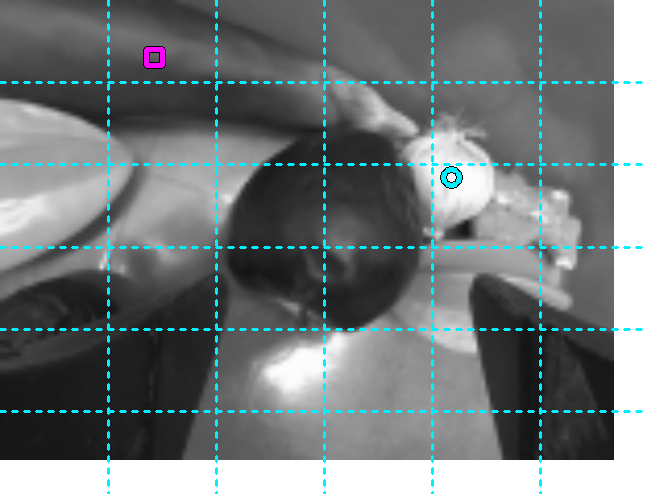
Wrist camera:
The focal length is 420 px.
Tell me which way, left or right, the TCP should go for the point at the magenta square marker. Left.
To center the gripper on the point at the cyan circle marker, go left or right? Right.
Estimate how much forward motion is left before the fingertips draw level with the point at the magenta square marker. 5.9 cm.
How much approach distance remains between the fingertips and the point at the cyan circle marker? 5.7 cm.
